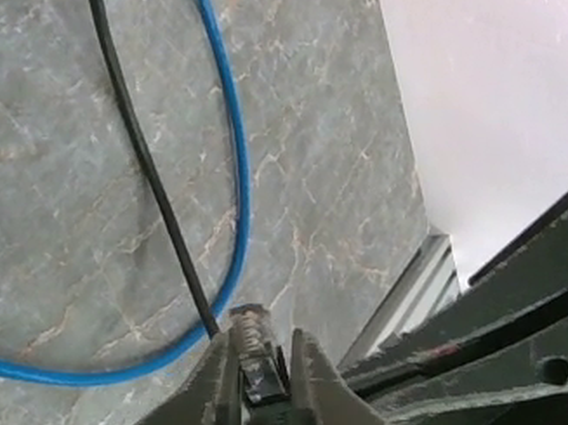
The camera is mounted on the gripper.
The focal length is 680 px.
depth from camera for the plug at (256, 359)
[inches] Roughly is fine. Spell it out. -> Six inches.
Work out whether the spot at pixel (556, 384) or the spot at pixel (237, 75) is the more distant one. -> The spot at pixel (237, 75).
Give me the depth of the spot at pixel (113, 203). [inches] Roughly is fine. Spell it out. -> Thirteen inches.
What is the distance between the camera and the spot at pixel (61, 264), in inches? Roughly is fine. Spell it out. -> Twelve inches.
Give me the range from the camera to the spot at pixel (94, 70). [inches] Roughly is fine. Spell it out. -> Thirteen inches.
